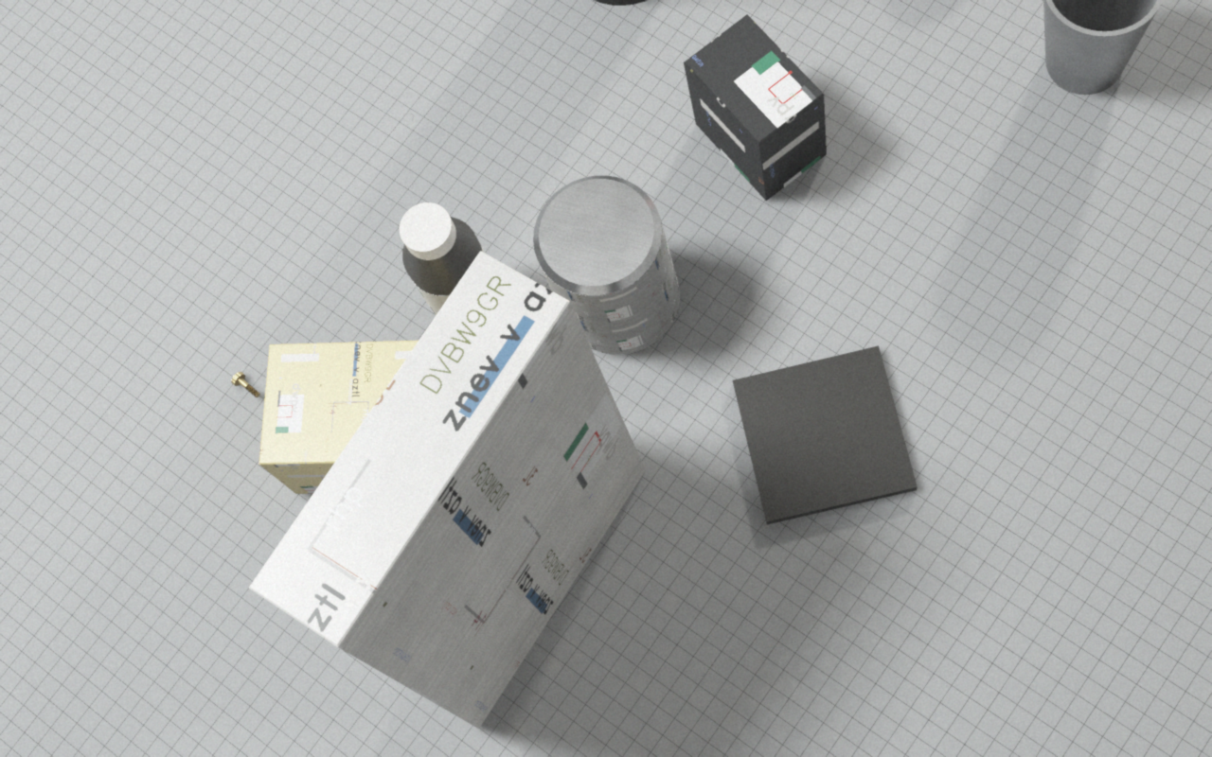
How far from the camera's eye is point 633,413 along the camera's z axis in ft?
3.43

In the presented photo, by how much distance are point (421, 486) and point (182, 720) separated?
1.196 feet

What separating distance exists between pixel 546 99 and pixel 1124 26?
367mm

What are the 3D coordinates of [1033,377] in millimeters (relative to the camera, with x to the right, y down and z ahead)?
(255, -1, 1017)

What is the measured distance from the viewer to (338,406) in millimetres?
999

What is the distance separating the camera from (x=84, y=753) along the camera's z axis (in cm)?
102.6

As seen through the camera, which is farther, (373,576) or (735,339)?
(735,339)

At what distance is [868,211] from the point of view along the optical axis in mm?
1066

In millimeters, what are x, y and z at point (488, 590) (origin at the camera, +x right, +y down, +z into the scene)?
(-60, 109, 876)

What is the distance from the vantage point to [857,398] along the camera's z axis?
1.02m

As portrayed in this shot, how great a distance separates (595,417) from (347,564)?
0.19 meters

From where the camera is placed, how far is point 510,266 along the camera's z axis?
1.09m

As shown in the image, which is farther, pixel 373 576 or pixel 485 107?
pixel 485 107

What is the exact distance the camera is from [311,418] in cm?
99.9

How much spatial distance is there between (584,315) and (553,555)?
14.4 cm

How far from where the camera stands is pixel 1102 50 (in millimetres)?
1001
